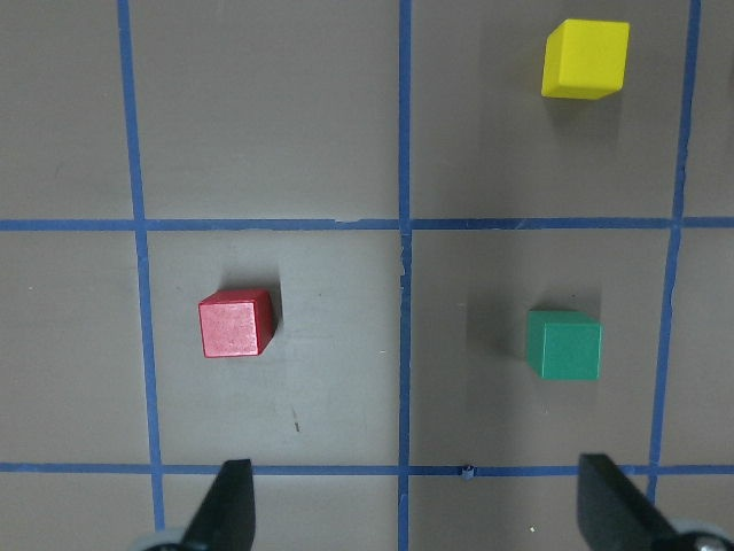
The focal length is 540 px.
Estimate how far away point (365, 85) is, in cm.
45.1
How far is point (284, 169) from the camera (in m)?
0.467
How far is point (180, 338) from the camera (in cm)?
50.0
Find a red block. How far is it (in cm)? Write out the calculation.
Location: (235, 318)
Opposite edges: (201, 325), (271, 321)
Span in the image = sqrt((271 - 201)^2 + (325 - 321)^2) = 70 px
Physical span: about 6.3 cm
Distance from the camera = focal length * physical span / span in the image = 540 * 6.3 / 70 = 48.6 cm
